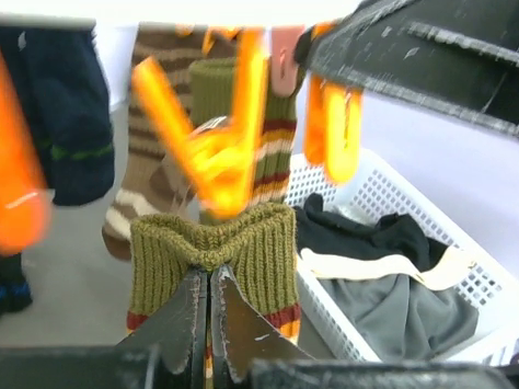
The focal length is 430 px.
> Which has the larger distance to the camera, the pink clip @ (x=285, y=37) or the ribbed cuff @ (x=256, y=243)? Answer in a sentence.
From the camera's viewpoint, the farther of the pink clip @ (x=285, y=37) and the ribbed cuff @ (x=256, y=243) is the pink clip.
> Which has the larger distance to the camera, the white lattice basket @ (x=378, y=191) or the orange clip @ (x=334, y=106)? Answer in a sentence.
From the camera's viewpoint, the farther of the white lattice basket @ (x=378, y=191) and the orange clip @ (x=334, y=106) is the white lattice basket.
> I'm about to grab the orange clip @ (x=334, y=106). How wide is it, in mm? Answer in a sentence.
The real-world width of the orange clip @ (x=334, y=106) is close to 20 mm.
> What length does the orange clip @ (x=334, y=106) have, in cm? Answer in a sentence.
The maximum extent of the orange clip @ (x=334, y=106) is roughly 3.5 cm.
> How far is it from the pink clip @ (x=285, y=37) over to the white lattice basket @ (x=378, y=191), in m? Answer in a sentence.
The distance separating the pink clip @ (x=285, y=37) and the white lattice basket @ (x=378, y=191) is roughly 0.567 m.
